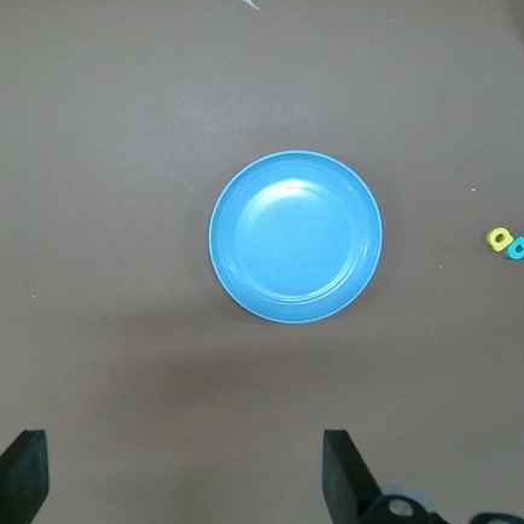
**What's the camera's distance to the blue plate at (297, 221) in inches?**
21.6

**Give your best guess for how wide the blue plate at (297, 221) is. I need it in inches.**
7.7

